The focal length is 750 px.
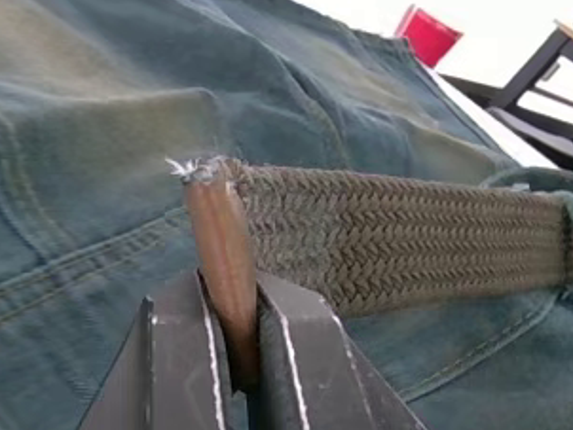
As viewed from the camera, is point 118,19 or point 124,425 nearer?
point 124,425

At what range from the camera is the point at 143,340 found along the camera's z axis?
0.244ft

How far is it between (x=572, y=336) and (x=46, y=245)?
7.44 inches

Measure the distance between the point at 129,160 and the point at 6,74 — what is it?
0.185ft

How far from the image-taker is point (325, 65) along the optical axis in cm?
51.2

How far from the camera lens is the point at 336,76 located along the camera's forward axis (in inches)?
19.69

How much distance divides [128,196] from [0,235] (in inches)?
2.21

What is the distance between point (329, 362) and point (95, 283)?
0.433 ft

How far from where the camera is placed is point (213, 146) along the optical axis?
29.7cm

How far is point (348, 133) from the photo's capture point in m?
0.378

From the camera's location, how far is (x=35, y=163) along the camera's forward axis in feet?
0.706

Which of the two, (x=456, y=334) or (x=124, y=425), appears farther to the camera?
(x=456, y=334)

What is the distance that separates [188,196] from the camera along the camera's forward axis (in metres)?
0.087

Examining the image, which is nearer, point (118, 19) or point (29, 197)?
point (29, 197)

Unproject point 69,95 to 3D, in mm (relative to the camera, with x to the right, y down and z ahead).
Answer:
(-81, -45, 272)

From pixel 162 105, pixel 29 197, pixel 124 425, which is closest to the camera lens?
pixel 124 425

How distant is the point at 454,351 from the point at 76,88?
0.548 ft

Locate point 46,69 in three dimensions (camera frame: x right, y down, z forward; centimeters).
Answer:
(-9.3, -5.7, 28.1)

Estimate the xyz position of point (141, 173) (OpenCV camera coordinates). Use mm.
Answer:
(-49, -14, 250)

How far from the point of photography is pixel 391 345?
22.7cm

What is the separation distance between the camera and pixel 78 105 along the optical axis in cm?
24.9

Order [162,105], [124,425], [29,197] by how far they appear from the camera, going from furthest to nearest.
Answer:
[162,105], [29,197], [124,425]
